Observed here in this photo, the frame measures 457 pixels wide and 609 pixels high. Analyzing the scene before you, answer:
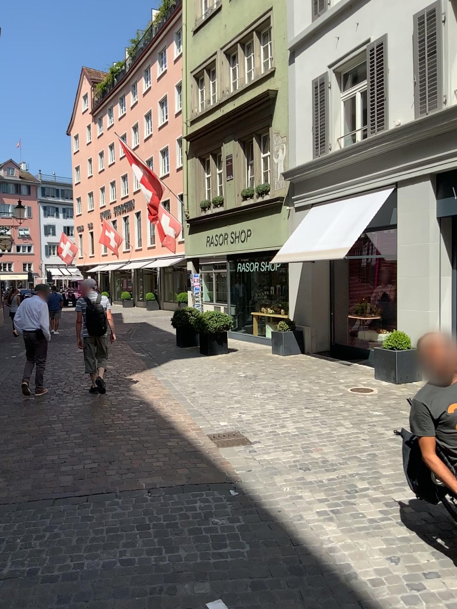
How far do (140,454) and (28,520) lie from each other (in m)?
1.37

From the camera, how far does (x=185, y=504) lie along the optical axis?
3689 mm

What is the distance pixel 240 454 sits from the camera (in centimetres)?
469

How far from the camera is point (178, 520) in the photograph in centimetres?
343

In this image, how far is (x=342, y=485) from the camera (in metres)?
4.00

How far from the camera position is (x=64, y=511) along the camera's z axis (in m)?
3.59

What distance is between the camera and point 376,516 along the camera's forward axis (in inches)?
137

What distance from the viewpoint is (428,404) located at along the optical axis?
310 centimetres

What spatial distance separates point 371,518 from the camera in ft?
11.3

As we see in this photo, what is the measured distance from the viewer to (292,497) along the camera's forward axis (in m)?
3.81

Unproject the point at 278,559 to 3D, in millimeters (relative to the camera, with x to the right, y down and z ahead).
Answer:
(287, 1502, 2973)

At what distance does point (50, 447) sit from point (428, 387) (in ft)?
11.6

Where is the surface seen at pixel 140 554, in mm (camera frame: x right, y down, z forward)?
(-528, 1494, 3012)

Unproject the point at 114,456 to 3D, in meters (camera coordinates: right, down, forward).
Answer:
(-1.06, 1.41, 4.65)
